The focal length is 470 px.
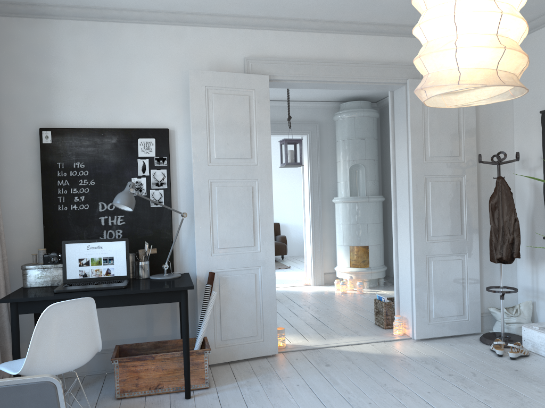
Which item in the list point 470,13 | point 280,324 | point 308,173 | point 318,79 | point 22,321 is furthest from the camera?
point 308,173

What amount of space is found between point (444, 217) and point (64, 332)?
10.7 feet

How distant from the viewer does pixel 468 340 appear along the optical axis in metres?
4.22

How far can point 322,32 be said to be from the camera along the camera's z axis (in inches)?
161

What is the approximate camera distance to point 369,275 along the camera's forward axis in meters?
6.78

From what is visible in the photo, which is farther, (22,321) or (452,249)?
(452,249)

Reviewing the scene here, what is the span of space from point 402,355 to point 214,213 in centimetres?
193

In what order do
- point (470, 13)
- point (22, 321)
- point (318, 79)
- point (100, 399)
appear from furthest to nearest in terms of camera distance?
point (318, 79) → point (22, 321) → point (100, 399) → point (470, 13)

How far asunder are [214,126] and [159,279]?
4.15ft

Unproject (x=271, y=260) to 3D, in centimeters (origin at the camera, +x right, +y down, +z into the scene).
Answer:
(-1, 40, 393)

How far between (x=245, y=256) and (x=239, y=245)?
0.10 meters

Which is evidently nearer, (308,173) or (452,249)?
(452,249)

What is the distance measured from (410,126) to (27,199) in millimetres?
3212

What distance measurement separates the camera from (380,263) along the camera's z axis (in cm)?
689

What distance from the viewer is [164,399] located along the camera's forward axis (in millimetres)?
3151

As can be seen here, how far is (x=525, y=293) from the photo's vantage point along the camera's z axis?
14.6 feet

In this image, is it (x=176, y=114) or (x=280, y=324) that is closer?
(x=176, y=114)

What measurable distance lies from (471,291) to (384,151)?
3487mm

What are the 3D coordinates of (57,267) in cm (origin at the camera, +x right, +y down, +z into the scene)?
(-150, 38, 328)

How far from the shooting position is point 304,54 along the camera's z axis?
4.05 meters

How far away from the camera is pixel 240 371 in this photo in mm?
3622

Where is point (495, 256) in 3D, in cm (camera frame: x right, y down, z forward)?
(192, 38, 408)

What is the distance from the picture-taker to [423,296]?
13.9 feet
